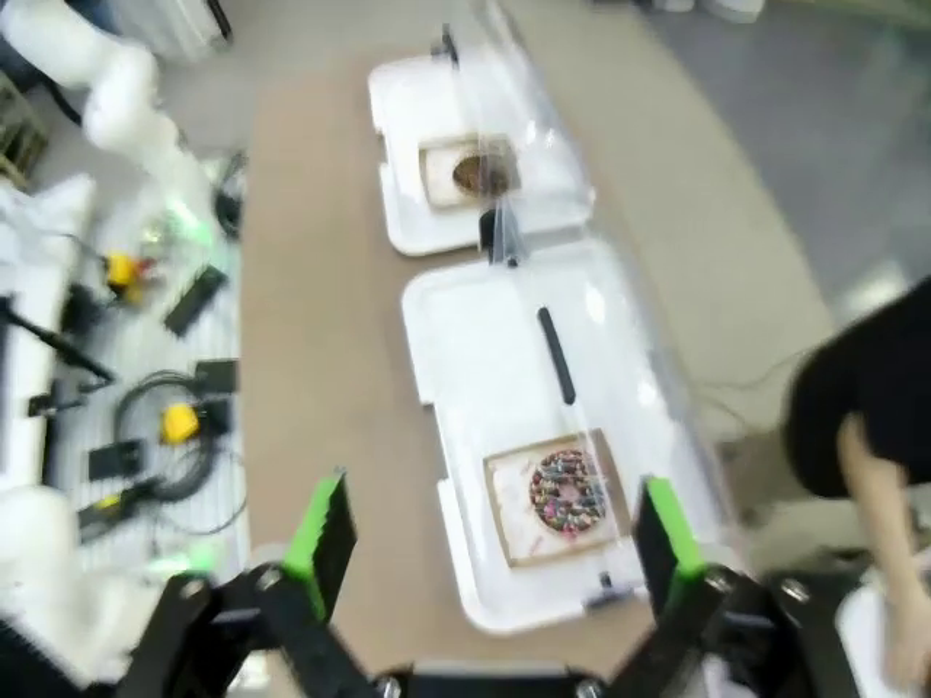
Q: Measure the width of the sprinkled donut seen at column 568, row 493 from the image. Roughly is fine.
A: That'd be about 8 cm.
Q: Estimate depth: the sprinkled donut seen at column 568, row 493. Roughly is fine.
A: 58 cm.
